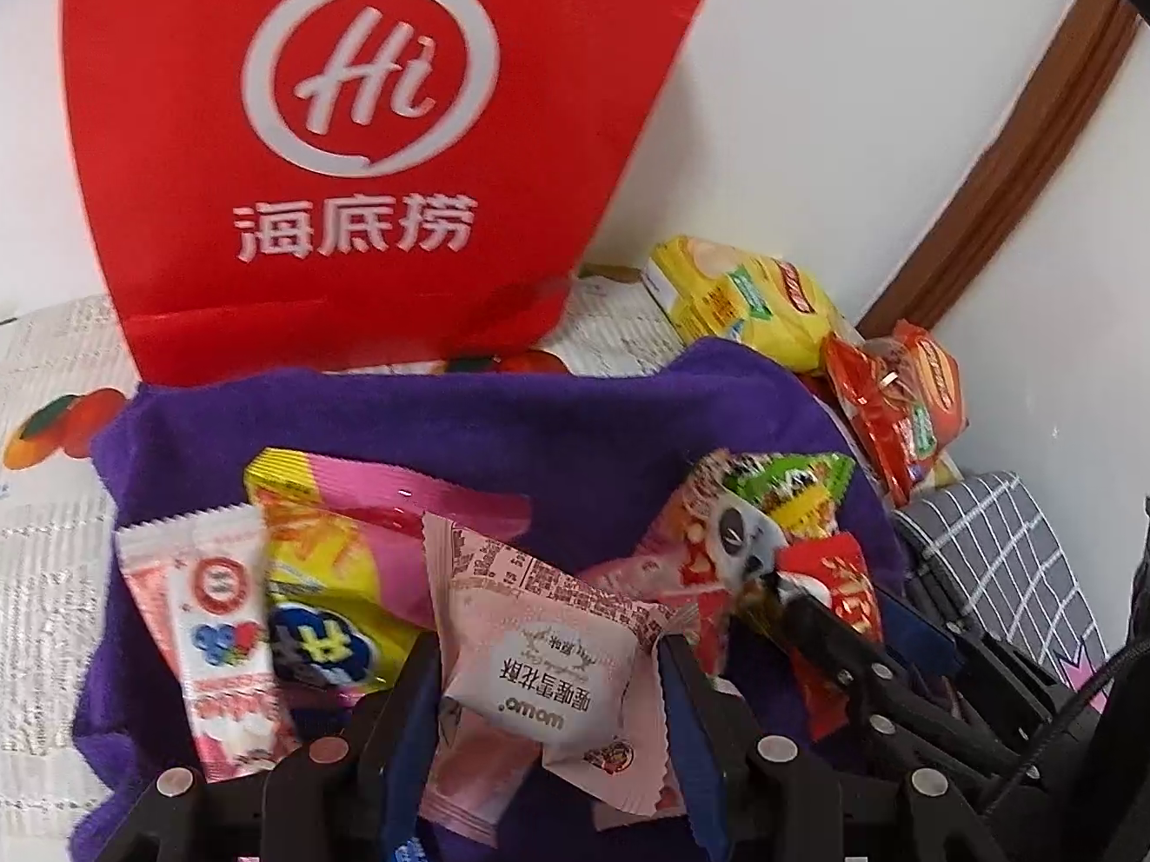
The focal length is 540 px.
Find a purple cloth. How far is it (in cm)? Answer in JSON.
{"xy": [595, 451], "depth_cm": 25.1}
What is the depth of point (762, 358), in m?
0.283
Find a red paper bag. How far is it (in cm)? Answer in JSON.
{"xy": [354, 137], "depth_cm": 14.3}
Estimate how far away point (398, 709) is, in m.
0.087
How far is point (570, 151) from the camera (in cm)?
17.6
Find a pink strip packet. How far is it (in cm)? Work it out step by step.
Position in the image: (552, 659)
Endpoints: (512, 733), (575, 578)
Size in the image = sqrt((575 - 512)^2 + (733 - 578)^2) = 167 px
Real size: about 3.9 cm
Depth = focal length * real size / size in the image = 540 * 3.9 / 167 = 12.6 cm
